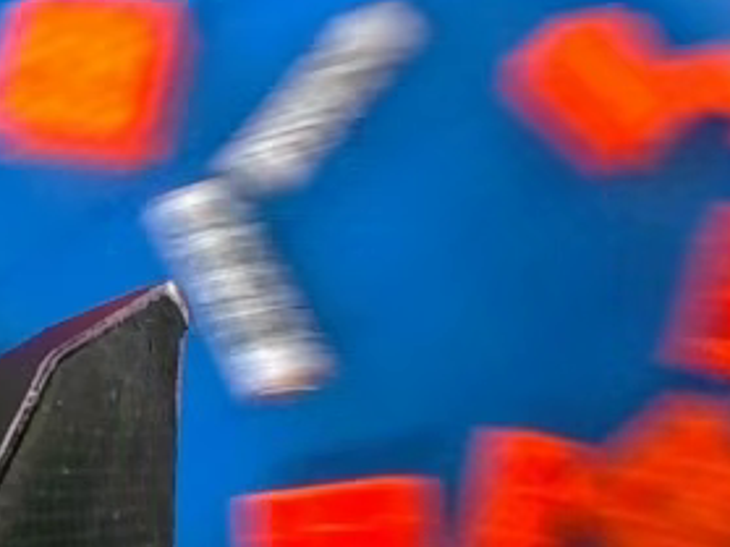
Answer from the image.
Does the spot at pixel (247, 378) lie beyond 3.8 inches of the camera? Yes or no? yes
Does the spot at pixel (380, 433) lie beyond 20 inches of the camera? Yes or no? no
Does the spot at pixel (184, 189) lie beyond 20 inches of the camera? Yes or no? no
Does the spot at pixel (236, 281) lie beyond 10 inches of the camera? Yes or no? no
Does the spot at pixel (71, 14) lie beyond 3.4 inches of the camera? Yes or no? yes
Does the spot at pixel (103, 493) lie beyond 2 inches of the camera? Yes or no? yes
